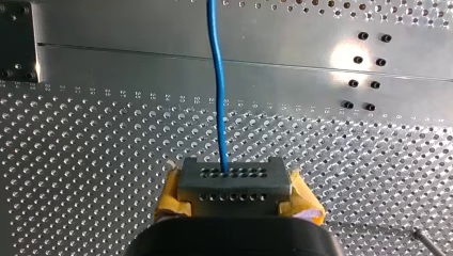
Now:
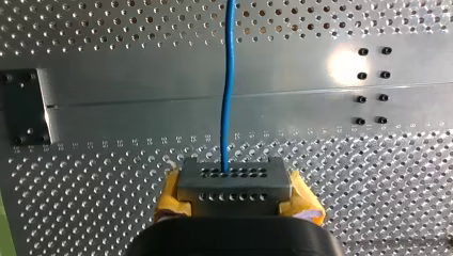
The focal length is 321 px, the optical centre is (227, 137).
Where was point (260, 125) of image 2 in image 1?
[250, 95]
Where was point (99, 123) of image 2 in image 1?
[90, 68]
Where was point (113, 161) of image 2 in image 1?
[99, 109]
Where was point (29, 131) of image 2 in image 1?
[17, 67]
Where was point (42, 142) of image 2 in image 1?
[29, 80]
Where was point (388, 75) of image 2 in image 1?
[383, 63]
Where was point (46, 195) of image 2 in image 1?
[28, 134]
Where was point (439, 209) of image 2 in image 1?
[410, 202]
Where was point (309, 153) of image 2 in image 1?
[294, 129]
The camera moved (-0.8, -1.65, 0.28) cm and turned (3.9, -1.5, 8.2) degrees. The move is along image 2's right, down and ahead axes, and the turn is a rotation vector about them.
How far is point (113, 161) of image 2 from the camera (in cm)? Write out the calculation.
Same point in image 1: (99, 109)
Lens distortion: small
Corrected for the turn = (99, 109) rotated by (-3.9, 1.5, -8.2) degrees = (108, 149)
Disparity in y = 149 - 161 = -12 px
Pixels from centre = 149 - 137 = 12 px
Depth = (focal length * move down - pixels from centre * move ahead) / disparity = (321 * (-1.65) - 12 * 0.28) / (-12) = (-529.65 - 3.36) / (-12) = -533.01 / (-12) = 44.4 cm
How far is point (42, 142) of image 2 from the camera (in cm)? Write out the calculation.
Same point in image 1: (29, 80)
Lens distortion: small
Corrected for the turn = (29, 80) rotated by (-3.9, 1.5, -8.2) degrees = (37, 130)
Disparity in y = 130 - 142 = -12 px
Pixels from centre = 130 - 137 = -7 px
Depth = (focal length * move down - pixels from centre * move ahead) / disparity = (321 * (-1.65) - (-7) * 0.28) / (-12) = (-529.65 - (-1.96)) / (-12) = -527.69 / (-12) = 44.0 cm
